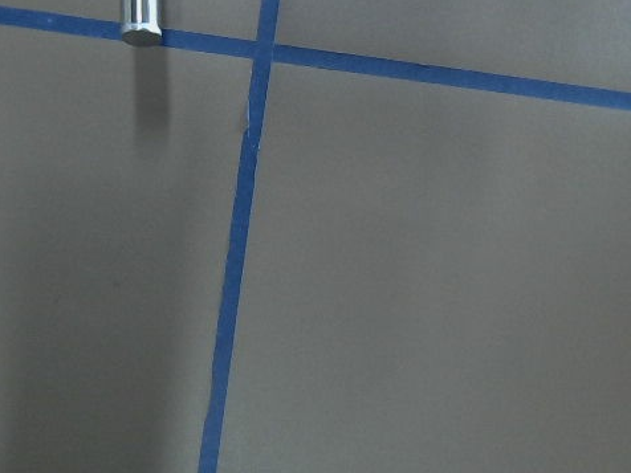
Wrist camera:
Prompt: Determine whether the point at column 204, row 104 or the point at column 153, row 13 is closer to the camera. Reply in plain English.
Response: The point at column 153, row 13, I think.

Prompt: Any idea how far the point at column 52, row 323 is from the point at column 153, row 13? Reply in plain English.
Response: That's roughly 17.2cm.

Prompt: Taking depth into account, what's the distance between the point at column 520, row 349 and the point at column 204, row 104? Reply in plain English.
Response: Estimated: 22.2cm.

